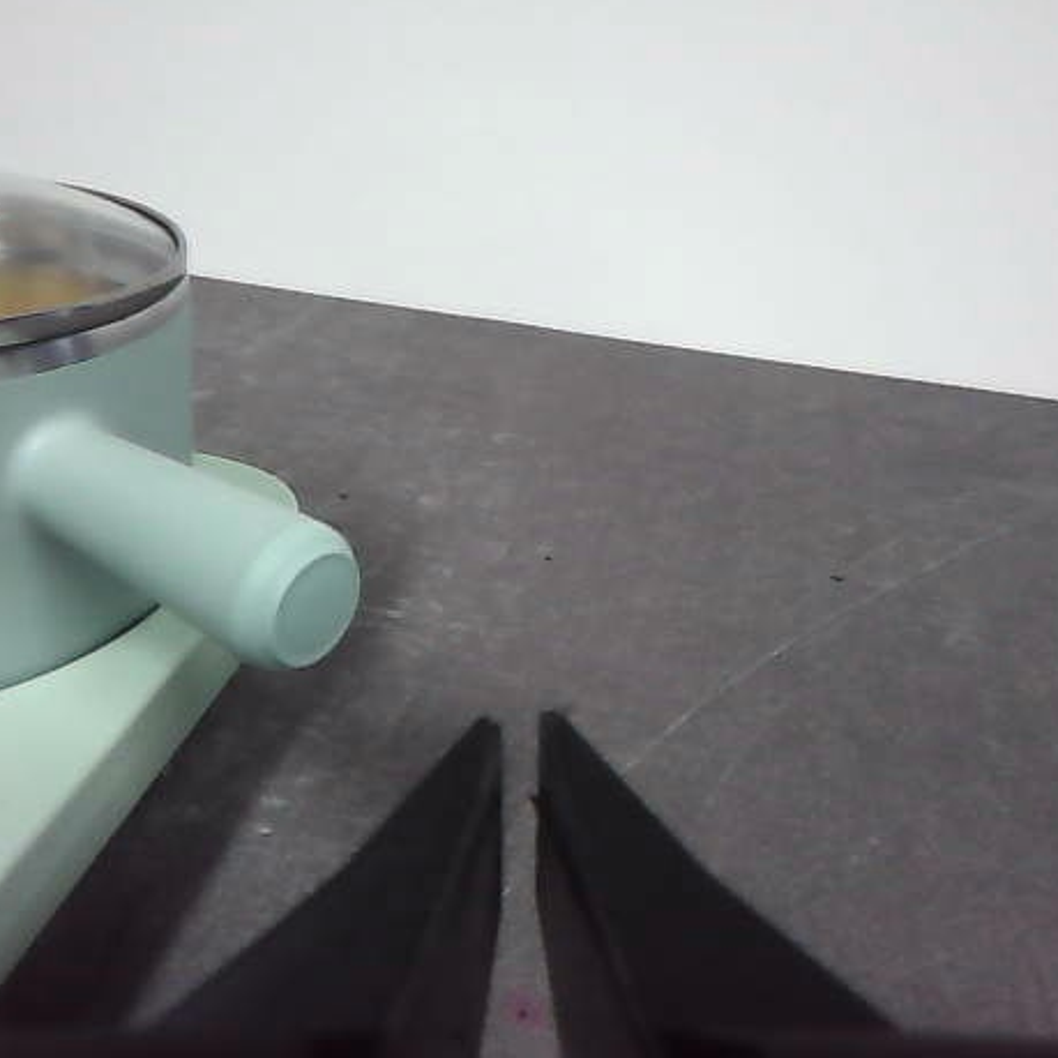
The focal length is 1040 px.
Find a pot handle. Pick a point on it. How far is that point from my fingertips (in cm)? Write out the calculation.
Where the fingertips would meet: pixel (524, 750), depth ≈ 12.3 cm
Pot handle: pixel (250, 568), depth ≈ 20.0 cm
Forward = object depth - fingertip depth = 20.0 - 12.3 = 7.7 cm
Right of the fingertips ≈ -5.2 cm
Down from the fingertips ≈ -1.7 cm
Straight-line distance = √(forward² + right² + down²) = √(7.7² + (-5.2)² + (-1.7)²) = 9.4 cm
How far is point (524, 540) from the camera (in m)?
0.466
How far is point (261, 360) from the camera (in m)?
0.633
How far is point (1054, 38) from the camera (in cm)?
61.3
